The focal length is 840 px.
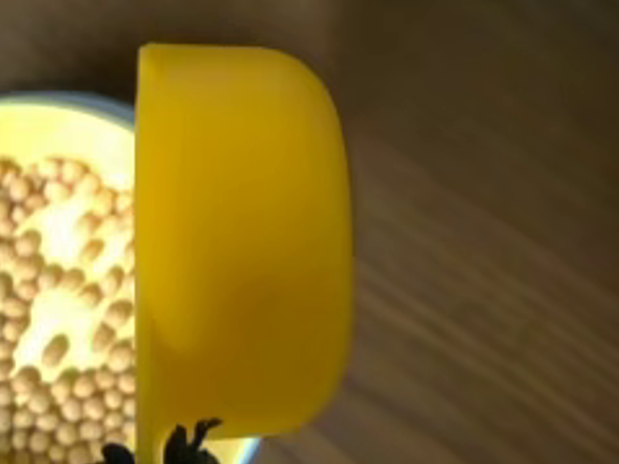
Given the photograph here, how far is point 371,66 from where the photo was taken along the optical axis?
0.298 m

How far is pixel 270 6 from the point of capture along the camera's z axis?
0.289 m

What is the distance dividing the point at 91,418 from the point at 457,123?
16.0 cm

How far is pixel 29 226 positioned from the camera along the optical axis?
22.9 centimetres

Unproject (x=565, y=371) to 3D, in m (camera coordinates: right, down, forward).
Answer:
(0.086, 0.049, 0.319)

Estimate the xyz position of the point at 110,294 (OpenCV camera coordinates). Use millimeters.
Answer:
(-58, 18, 237)

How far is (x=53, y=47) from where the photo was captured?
273 millimetres

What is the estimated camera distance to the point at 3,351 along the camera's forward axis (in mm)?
232

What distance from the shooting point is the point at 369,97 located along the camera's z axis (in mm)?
298

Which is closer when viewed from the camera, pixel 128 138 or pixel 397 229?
pixel 128 138

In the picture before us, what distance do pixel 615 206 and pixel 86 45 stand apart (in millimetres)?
191

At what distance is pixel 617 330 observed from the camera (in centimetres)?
32.2

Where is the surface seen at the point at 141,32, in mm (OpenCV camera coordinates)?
(-57, -68, 280)

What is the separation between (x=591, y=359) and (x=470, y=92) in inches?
4.04

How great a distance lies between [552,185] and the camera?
31.4 centimetres

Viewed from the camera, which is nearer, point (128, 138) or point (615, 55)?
point (128, 138)

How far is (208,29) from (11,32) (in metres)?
0.067

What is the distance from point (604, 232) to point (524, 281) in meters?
0.033

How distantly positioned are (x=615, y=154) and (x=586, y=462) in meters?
0.108

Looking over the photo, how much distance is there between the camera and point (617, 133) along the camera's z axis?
31.9cm
